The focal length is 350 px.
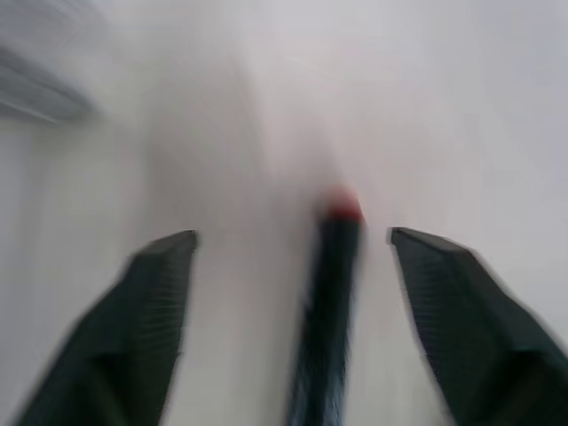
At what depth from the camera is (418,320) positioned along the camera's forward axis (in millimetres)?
84

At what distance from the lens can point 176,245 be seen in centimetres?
8.6

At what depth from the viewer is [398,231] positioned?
10.0 centimetres

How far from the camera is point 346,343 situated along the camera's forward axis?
11.5cm

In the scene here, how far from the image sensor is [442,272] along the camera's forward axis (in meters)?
0.073

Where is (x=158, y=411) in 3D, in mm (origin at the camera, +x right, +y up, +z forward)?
(-24, -40, 70)

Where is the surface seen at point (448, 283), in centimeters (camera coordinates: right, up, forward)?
(3.5, -1.4, 7.1)

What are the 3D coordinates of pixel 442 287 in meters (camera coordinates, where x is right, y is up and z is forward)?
(0.034, -0.016, 0.073)

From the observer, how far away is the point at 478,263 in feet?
0.238

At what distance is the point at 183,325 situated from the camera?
0.086m

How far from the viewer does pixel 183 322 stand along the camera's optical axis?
0.282ft

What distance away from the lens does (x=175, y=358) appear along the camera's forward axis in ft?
0.256
